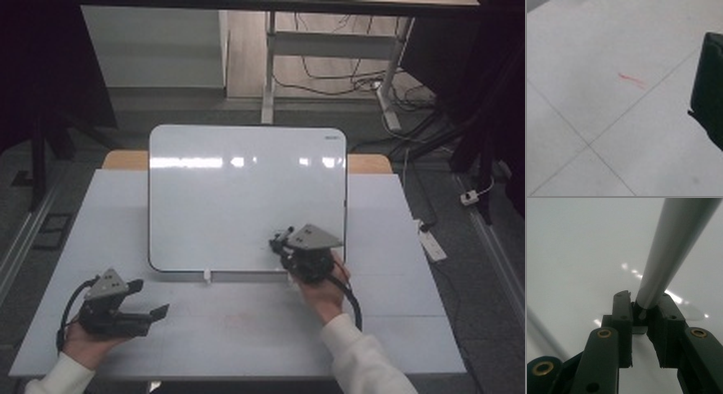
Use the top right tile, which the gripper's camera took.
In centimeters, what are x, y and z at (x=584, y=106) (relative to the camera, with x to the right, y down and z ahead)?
(-1.9, 0.4, 15.9)

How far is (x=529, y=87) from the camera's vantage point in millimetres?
155

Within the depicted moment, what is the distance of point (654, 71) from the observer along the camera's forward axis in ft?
0.600

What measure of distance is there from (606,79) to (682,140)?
0.044 metres

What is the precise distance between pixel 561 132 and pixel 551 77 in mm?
28

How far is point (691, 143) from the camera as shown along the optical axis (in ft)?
0.555

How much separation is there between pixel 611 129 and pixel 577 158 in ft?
0.070

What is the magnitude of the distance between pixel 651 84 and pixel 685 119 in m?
0.023

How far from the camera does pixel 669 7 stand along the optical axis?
0.689 ft

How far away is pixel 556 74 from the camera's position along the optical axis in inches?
6.40

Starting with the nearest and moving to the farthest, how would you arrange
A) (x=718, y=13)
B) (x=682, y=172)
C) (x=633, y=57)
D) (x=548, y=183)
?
(x=548, y=183) → (x=682, y=172) → (x=633, y=57) → (x=718, y=13)

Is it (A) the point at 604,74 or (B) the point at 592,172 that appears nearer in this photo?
(B) the point at 592,172

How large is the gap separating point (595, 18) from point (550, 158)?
3.26 inches

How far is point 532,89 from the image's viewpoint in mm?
155

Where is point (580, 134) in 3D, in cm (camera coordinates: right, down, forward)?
(-1.9, 1.6, 15.2)

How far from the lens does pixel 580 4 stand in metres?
0.190

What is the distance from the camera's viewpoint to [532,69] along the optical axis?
15.9 centimetres

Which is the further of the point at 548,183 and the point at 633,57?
the point at 633,57

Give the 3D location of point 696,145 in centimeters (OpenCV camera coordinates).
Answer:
(3.1, 2.1, 16.9)

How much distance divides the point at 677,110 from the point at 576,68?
5.2 centimetres

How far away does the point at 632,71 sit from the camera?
0.178m

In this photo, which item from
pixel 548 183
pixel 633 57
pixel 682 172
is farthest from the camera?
pixel 633 57

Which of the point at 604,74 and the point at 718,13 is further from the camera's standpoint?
the point at 718,13
